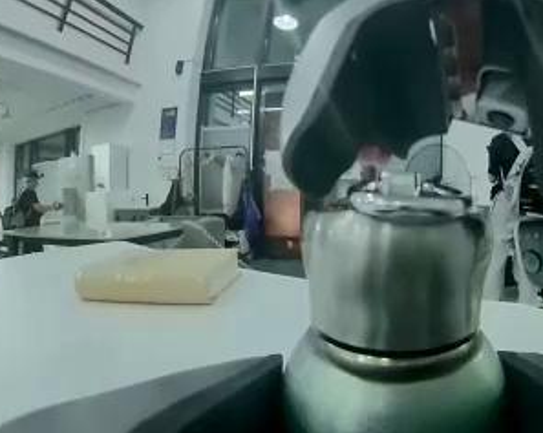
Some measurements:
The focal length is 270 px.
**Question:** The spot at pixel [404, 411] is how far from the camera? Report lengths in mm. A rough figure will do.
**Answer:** 56 millimeters

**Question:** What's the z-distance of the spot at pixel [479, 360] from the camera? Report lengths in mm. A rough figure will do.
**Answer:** 58 millimeters

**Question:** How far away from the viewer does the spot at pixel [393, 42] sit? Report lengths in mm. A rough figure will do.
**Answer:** 93 millimeters

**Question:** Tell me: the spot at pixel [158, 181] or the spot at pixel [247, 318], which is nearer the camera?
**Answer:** the spot at pixel [247, 318]

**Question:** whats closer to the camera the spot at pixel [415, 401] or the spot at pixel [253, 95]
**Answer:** the spot at pixel [415, 401]

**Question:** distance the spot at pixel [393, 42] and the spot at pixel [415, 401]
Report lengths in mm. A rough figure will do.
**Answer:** 126 millimeters

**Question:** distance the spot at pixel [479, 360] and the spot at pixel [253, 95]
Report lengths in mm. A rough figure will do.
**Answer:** 4260 millimeters

